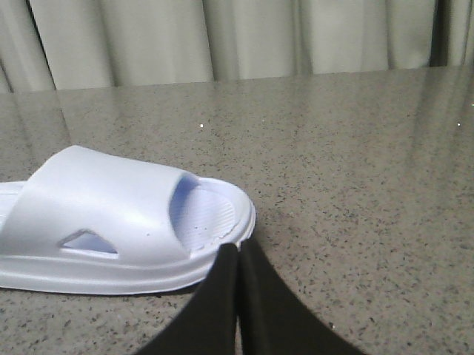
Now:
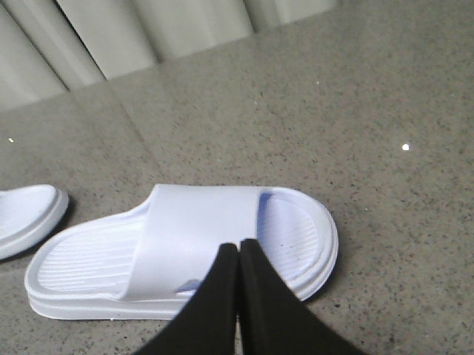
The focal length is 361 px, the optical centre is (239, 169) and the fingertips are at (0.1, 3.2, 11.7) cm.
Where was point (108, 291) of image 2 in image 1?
out of view
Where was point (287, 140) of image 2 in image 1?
[224, 156]
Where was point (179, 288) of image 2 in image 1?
[66, 241]
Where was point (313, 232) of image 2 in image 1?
[231, 215]
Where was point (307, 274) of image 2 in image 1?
[215, 245]
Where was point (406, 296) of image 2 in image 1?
[315, 290]
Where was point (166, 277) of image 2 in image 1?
[51, 221]
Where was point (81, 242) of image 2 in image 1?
out of view
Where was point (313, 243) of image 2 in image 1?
[229, 224]
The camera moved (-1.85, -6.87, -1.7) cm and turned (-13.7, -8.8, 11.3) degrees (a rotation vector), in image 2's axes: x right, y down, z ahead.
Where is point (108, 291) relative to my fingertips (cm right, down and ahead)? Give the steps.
In image 1: out of view, so can't triangulate
Depth by eye ≈ 25.1 cm
Right of the camera = (x - centre x) × depth / focal length = (108 - 239) × 25.1 / 361 = -9.1 cm
Down from the camera = (y - centre y) × depth / focal length = (291 - 169) × 25.1 / 361 = 8.5 cm
Offset = (right, down, depth) - fingertips = (-9.1, 8.5, 25.1) - (0.1, 3.2, 11.7) = (-9.2, 5.3, 13.4) cm
Is that point where the fingertips would close? no
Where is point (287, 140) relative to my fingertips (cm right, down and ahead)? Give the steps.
In image 1: (224, 156)
Lens distortion: small
Without the rotation = (224, 156) rotated by (13.7, 8.8, -11.3) degrees = (269, 65)
Parallax in y = 65 - 140 = -75 px
Pixels from centre = 65 - 169 = -104 px
Depth = (focal length × move down - pixels from centre × move ahead) / parallax = (361 × (-6.87) - (-104) × (-1.7)) / (-75) = (-2480.07 - 176.8) / (-75) = -2656.87 / (-75) = 35.4 cm
Right of the camera = (x - centre x) × depth / focal length = (287 - 239) × 35.4 / 361 = 4.7 cm
Down from the camera = (y - centre y) × depth / focal length = (140 - 169) × 35.4 / 361 = -2.8 cm
Offset = (right, down, depth) - fingertips = (4.7, -2.8, 35.4) - (0.1, 3.2, 11.7) = (4.6, -6.0, 23.7) cm
Is that point where the fingertips would close? no
